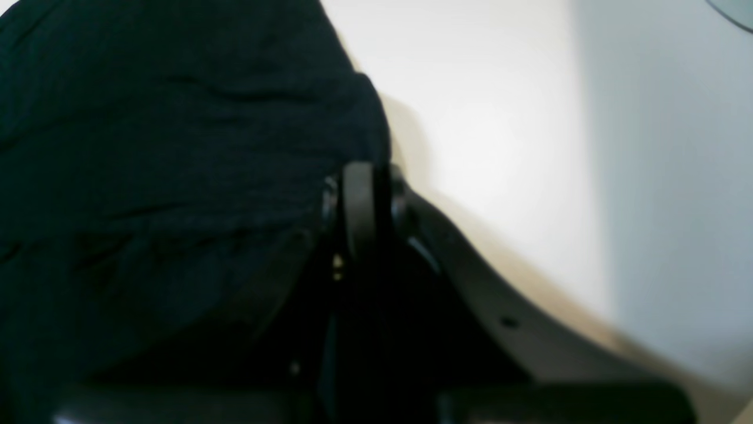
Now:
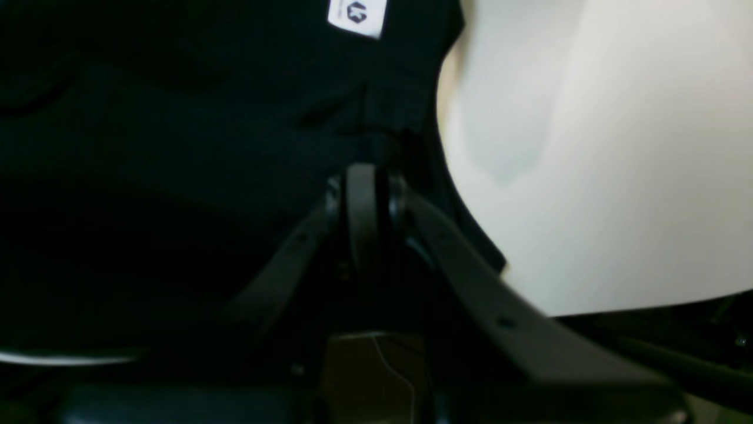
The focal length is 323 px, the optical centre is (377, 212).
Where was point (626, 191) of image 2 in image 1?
out of view
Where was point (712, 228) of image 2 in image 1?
out of view
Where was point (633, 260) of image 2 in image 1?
out of view
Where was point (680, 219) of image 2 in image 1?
out of view
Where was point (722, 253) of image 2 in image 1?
out of view
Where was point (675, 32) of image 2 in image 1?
out of view
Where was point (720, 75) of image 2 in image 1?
out of view
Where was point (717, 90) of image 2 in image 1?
out of view
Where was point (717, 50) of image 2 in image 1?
out of view
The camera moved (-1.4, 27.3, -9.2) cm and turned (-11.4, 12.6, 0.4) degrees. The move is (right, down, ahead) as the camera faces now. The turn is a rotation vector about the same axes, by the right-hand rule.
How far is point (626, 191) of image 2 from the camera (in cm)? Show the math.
Match in image 1: out of view, so can't triangulate
Depth ≈ 23.2 cm
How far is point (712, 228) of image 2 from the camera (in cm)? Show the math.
Match in image 1: out of view, so can't triangulate
Depth ≈ 24.4 cm
